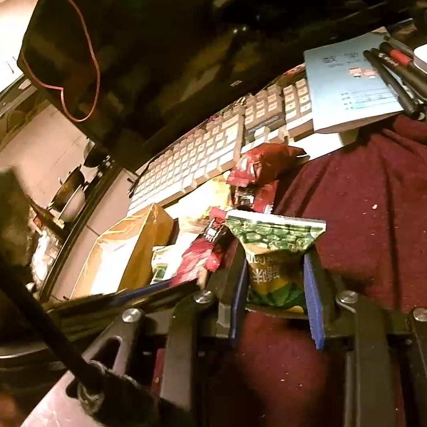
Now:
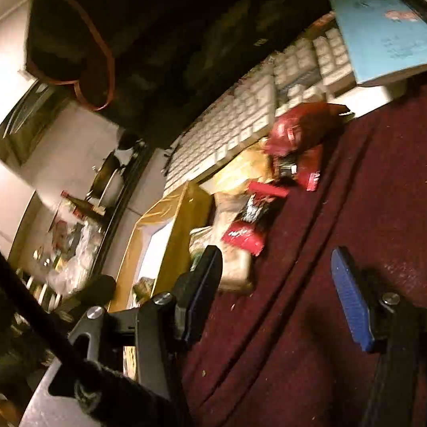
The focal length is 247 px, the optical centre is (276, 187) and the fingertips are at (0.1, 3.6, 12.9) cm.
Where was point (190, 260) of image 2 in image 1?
[151, 274]
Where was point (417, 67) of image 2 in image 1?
[368, 118]
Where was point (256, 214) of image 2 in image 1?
[215, 235]
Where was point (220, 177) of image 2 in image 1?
[184, 203]
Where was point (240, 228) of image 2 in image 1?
[200, 247]
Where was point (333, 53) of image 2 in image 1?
[298, 101]
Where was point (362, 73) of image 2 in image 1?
[319, 122]
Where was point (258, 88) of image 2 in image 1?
[227, 126]
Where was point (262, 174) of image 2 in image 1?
[223, 202]
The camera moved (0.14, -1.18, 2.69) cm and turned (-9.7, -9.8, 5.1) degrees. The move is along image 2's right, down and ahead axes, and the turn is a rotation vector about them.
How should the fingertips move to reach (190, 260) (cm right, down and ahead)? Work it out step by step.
In image 1: (151, 274)
Lens distortion: too large to triangulate
Estimated depth ≈ 25.0 cm
Right of the camera ≈ -9.4 cm
Down from the camera ≈ 8.0 cm
Offset = (right, down, depth) - fingertips = (-9.4, 8.0, 25.0) - (0.1, 3.6, 12.9) = (-9.5, 4.4, 12.1) cm
Between the fingers? no
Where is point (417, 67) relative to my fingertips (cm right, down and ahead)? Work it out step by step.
In image 1: (368, 118)
Lens distortion: too large to triangulate
Estimated depth ≈ 13.7 cm
Right of the camera ≈ 9.9 cm
Down from the camera ≈ -8.4 cm
Offset = (right, down, depth) - fingertips = (9.9, -8.4, 13.7) - (0.1, 3.6, 12.9) = (9.8, -12.0, 0.8) cm
Between the fingers? no
